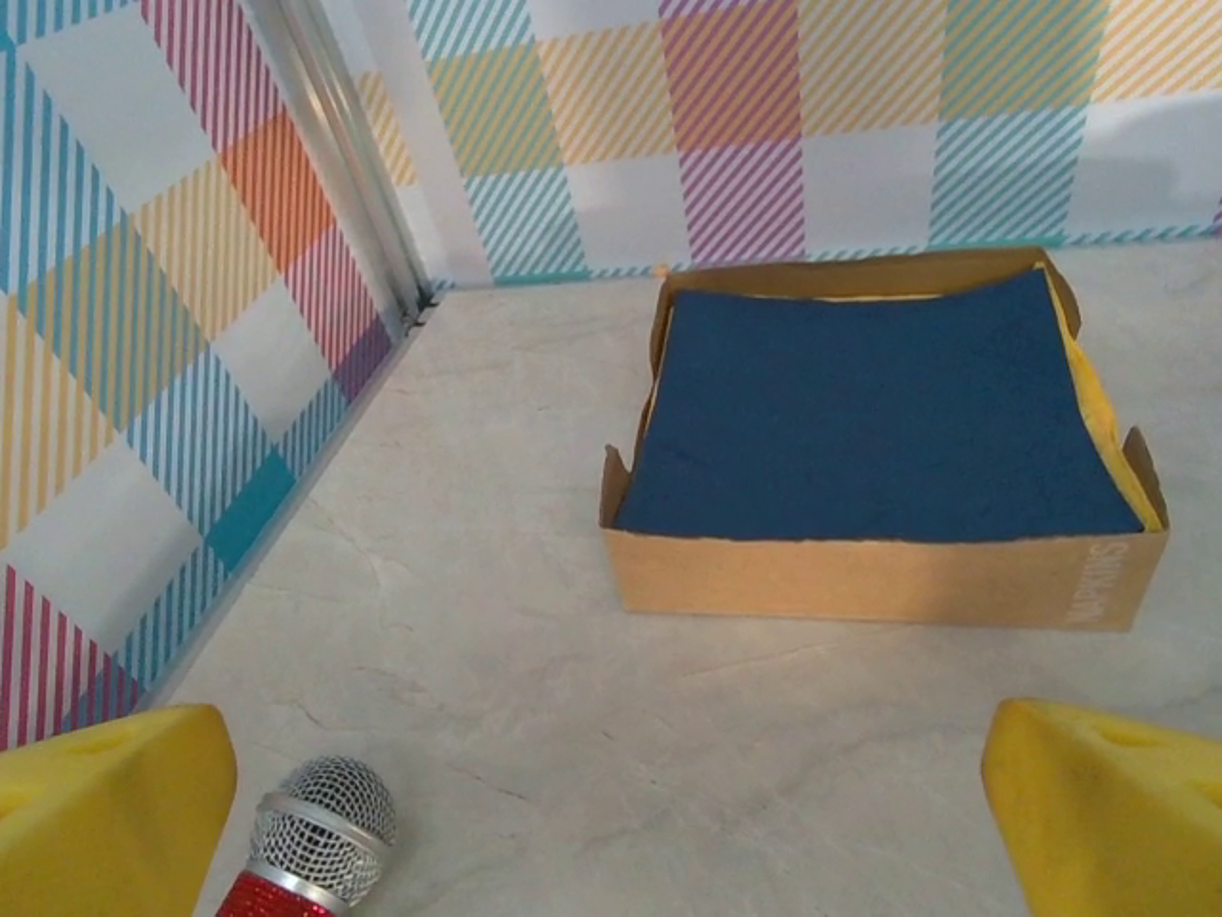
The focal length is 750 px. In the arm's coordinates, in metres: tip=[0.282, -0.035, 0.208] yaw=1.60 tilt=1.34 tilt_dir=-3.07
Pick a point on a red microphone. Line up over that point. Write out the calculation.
Red microphone: at (316, 862)
Going straight down, the gripper lands: below the image
Offset right in the image: about -0.122 m
Offset up in the image: about 0.057 m
Image right, in the arm's axes = (cos(yaw), sin(yaw)) = (cos(1.60), sin(1.60)) = (-0.029, 1.000)
Image up, in the arm's axes = (-sin(yaw), cos(yaw)) = (-1.000, -0.029)
Move = offset right * image right + offset up * image up = -0.122 * (-0.029, 1.000) + 0.057 * (-1.000, -0.029) = (-0.053, -0.124) m
New position = tip + move = (0.282, -0.035) + (-0.053, -0.124) = (0.229, -0.159) m
Distance to move = sqrt((-0.053)^2 + (-0.124)^2) = 0.135 m
Lined up to begin with (within 0.02 m)? 0.135 >= 0.02, so no
